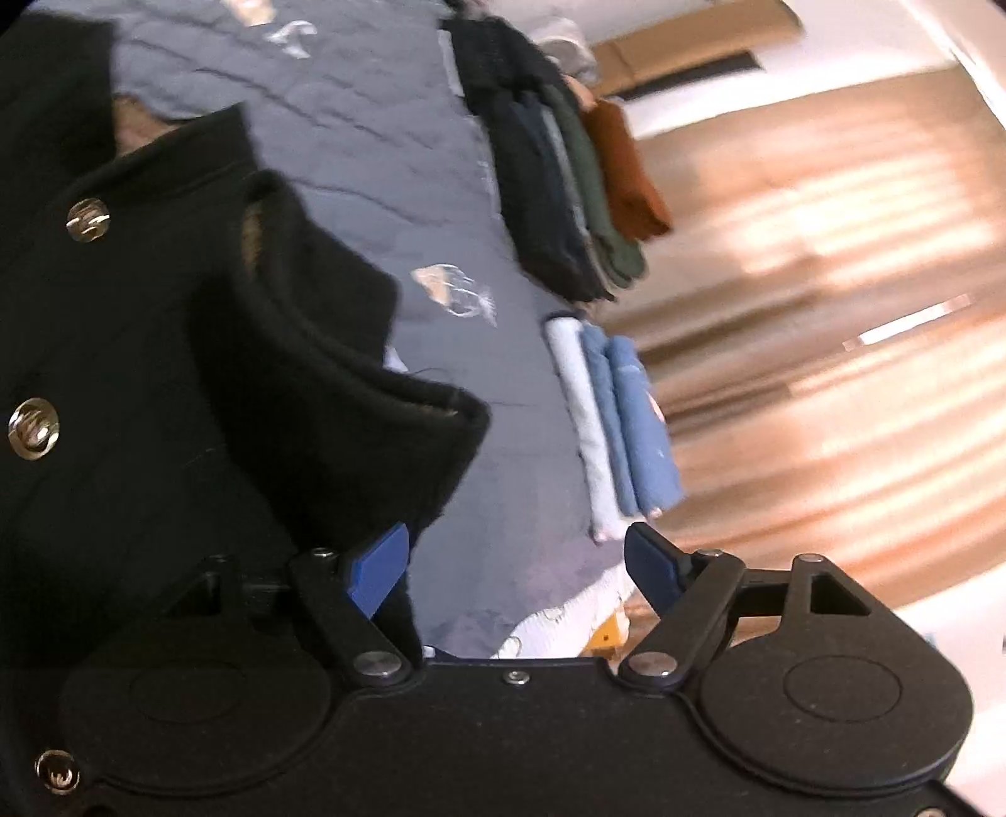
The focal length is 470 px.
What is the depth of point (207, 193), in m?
0.17
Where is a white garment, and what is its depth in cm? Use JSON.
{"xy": [560, 330], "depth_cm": 60.9}
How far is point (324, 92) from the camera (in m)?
0.32
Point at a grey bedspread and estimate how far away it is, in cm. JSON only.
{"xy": [351, 109], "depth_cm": 34.9}
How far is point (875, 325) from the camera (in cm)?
108.8
